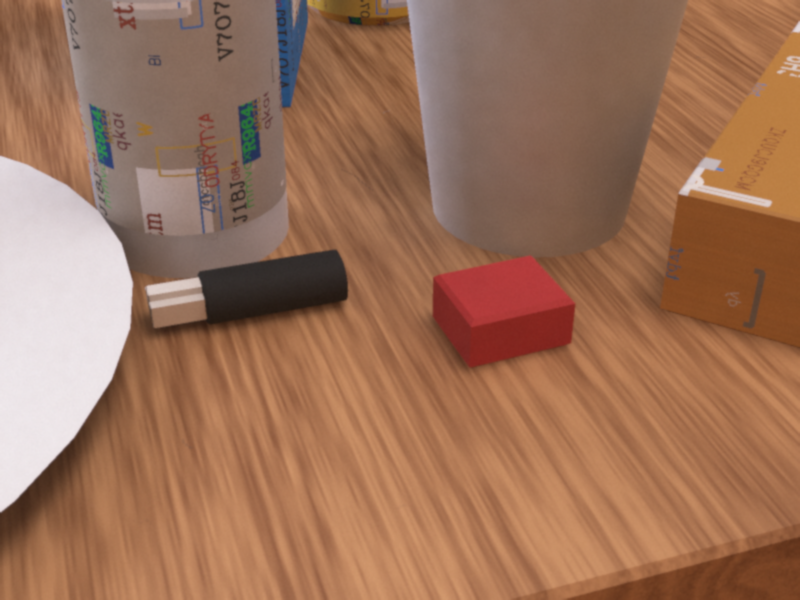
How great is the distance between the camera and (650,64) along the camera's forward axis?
0.319 metres

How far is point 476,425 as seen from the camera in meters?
0.284

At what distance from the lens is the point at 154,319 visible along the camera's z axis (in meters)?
0.311

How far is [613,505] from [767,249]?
0.088 meters

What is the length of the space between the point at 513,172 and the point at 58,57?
9.71 inches

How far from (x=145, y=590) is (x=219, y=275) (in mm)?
103

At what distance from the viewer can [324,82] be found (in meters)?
0.464

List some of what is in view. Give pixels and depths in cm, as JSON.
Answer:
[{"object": "plug", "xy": [250, 290], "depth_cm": 31.5}]

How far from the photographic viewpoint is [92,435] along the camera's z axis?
0.280 metres

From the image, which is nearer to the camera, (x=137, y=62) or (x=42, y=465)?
(x=42, y=465)

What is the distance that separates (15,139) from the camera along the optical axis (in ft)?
1.375

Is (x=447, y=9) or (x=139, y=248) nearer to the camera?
(x=447, y=9)

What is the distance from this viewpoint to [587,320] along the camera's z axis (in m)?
0.322

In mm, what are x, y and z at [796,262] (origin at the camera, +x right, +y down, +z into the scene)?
(105, -10, 299)

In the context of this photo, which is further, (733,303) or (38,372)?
(733,303)

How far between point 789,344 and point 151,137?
18.6cm

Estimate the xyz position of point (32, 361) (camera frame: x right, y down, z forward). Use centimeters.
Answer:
(-9.3, 1.6, 28.6)

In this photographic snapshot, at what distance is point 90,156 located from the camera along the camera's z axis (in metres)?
0.333
